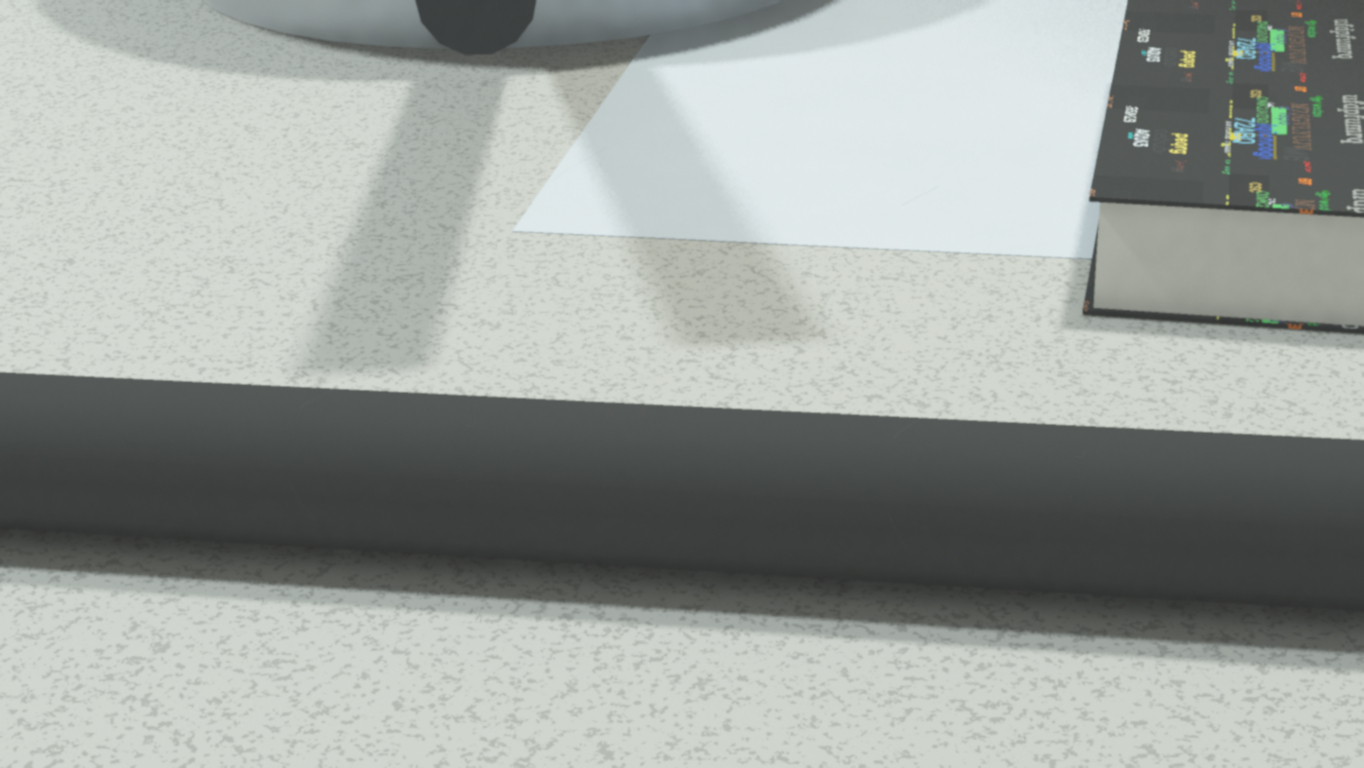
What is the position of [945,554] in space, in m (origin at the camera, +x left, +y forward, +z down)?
(-0.038, 0.327, 0.024)

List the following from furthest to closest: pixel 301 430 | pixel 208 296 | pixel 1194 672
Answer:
pixel 208 296, pixel 301 430, pixel 1194 672

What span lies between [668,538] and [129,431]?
8.4 cm

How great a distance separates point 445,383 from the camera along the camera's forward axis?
0.410 metres

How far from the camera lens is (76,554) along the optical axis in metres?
0.355

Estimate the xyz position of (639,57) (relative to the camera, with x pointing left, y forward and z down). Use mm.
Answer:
(11, 593, -85)

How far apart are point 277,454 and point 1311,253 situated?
0.643 ft

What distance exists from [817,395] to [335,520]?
3.92 inches

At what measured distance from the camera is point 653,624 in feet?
1.089

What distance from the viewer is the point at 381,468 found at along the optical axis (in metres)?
0.337

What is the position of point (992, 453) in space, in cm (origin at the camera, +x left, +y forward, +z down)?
(-4.4, 32.6, 1.0)

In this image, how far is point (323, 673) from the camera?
1.055 feet

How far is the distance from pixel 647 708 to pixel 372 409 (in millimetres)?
65

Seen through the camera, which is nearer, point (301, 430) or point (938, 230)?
point (301, 430)

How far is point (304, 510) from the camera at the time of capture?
0.340 m

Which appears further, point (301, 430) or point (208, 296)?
point (208, 296)

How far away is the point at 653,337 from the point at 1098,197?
87 millimetres

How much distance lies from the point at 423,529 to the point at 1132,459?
104 mm

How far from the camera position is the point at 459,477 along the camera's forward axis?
0.335 meters

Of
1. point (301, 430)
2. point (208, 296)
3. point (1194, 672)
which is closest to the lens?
point (1194, 672)

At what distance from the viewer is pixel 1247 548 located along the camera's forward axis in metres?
0.319

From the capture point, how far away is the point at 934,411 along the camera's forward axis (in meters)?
0.395
